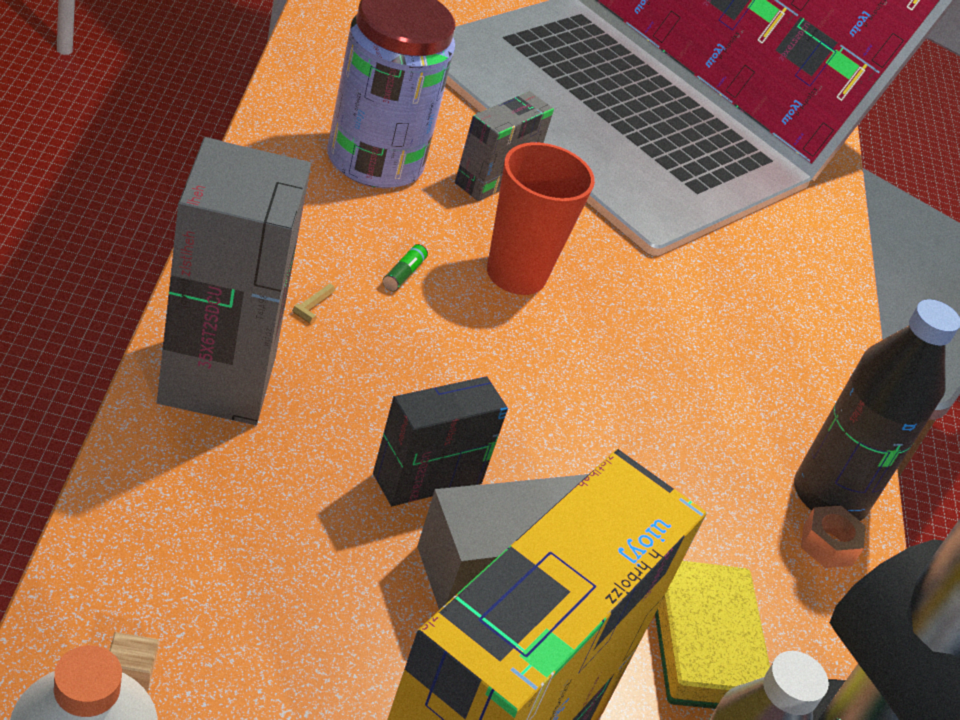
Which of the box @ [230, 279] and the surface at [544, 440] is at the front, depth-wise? the box @ [230, 279]
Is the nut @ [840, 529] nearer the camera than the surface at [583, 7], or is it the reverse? the nut @ [840, 529]
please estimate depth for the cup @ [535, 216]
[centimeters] 109.8 centimeters
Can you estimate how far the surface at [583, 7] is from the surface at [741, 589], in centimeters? 73.6 centimeters
